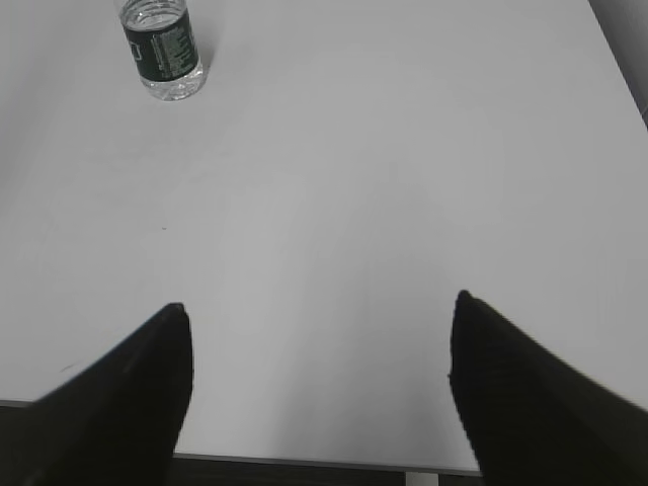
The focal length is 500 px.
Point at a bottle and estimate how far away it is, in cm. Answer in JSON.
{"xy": [156, 25], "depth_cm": 40.7}
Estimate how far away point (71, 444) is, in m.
0.07
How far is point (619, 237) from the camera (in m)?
0.38
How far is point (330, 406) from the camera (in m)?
0.31
